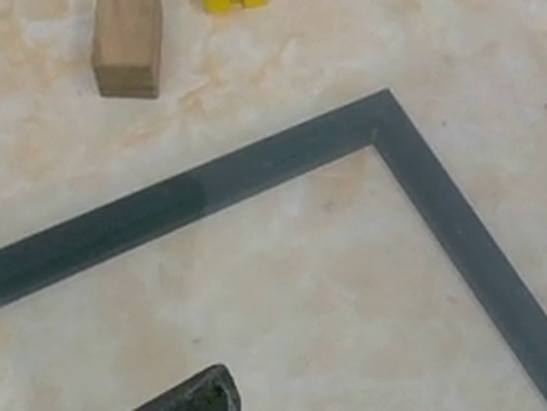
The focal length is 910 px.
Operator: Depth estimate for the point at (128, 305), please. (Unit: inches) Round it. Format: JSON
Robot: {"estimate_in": 19}
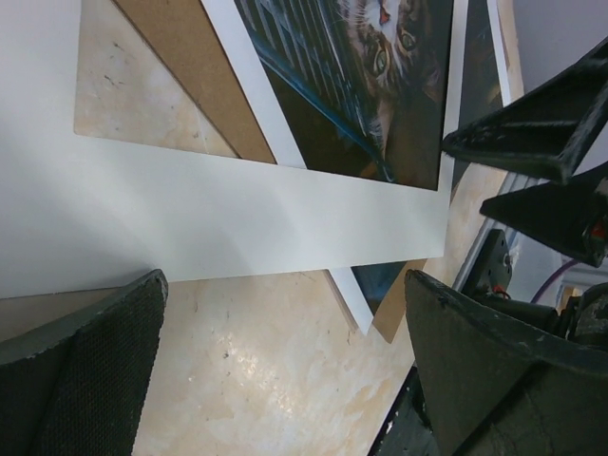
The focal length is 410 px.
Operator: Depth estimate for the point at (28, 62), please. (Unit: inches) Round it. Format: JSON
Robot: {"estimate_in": 4}
